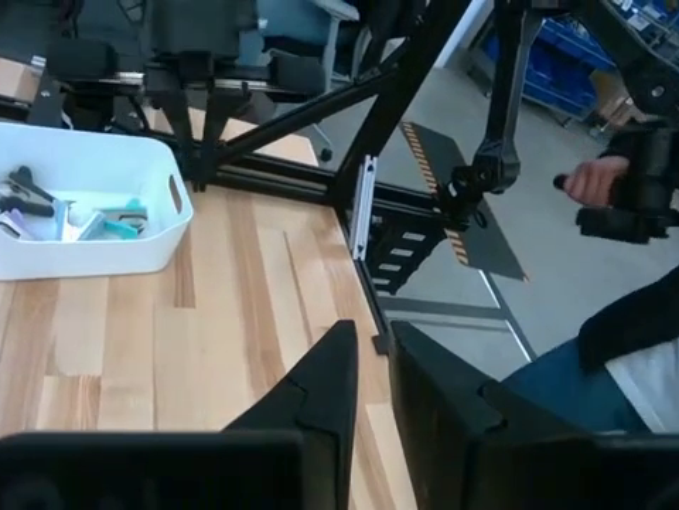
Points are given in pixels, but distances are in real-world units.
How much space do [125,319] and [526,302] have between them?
95.63 inches

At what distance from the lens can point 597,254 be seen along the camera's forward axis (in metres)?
3.451

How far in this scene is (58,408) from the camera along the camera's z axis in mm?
365

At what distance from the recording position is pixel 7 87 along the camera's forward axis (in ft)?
1.938

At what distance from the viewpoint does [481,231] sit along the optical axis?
9.361 ft

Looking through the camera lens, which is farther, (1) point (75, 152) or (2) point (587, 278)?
(2) point (587, 278)

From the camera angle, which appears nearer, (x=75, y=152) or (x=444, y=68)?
(x=75, y=152)

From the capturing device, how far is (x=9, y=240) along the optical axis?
1.255ft

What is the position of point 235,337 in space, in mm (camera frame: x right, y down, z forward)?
(-111, 89, 488)

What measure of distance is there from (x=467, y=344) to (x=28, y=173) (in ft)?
6.179

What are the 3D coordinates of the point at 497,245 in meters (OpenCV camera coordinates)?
(0.970, -0.056, 2.830)

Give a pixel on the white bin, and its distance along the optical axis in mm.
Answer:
[75, 255], 426 mm

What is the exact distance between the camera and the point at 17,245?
38.8 centimetres

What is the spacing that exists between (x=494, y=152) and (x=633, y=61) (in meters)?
0.228

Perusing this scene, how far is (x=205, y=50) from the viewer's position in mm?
292

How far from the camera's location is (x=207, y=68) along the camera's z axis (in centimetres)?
32.5

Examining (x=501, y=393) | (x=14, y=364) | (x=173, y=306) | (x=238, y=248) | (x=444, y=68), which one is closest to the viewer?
(x=501, y=393)

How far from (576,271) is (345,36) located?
85.05 inches
